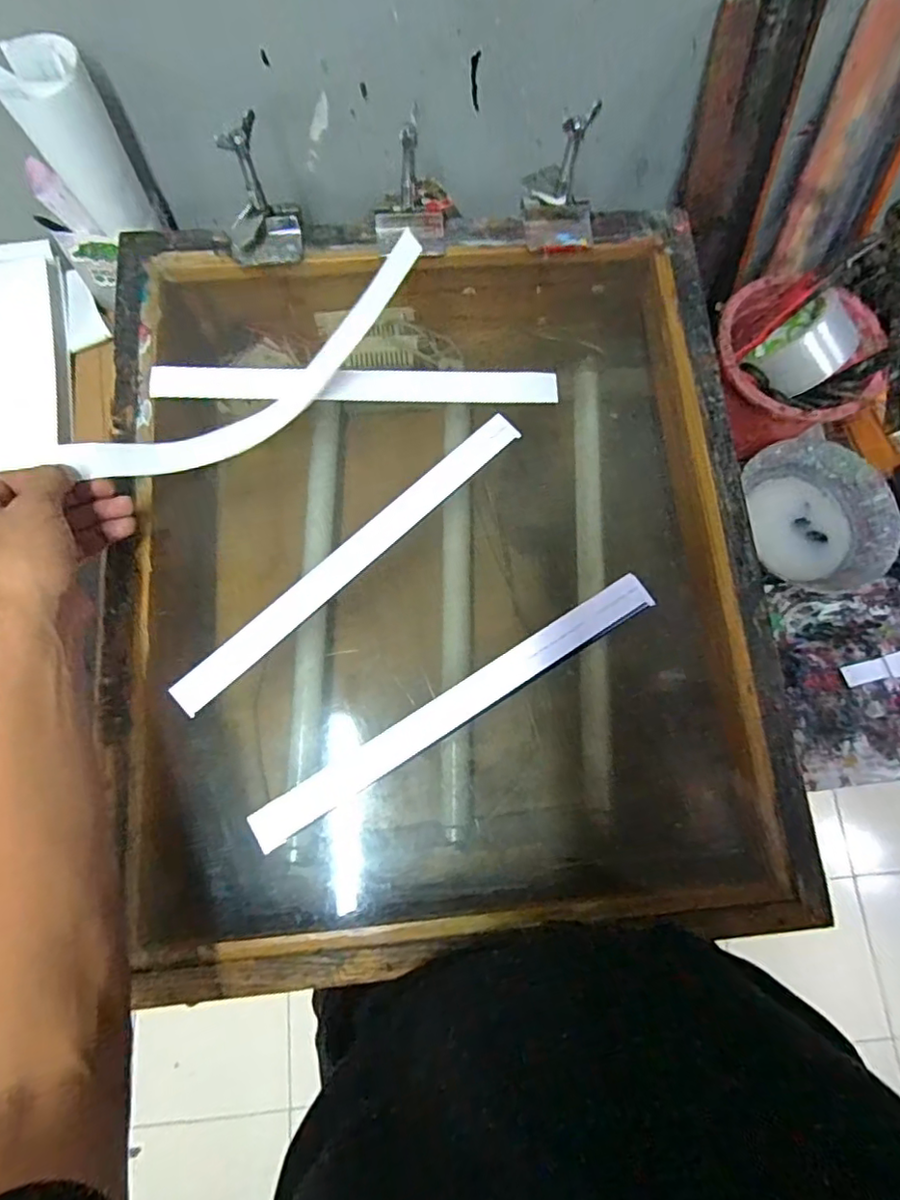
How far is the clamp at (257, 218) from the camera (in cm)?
47.5
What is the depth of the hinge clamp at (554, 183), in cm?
49.5
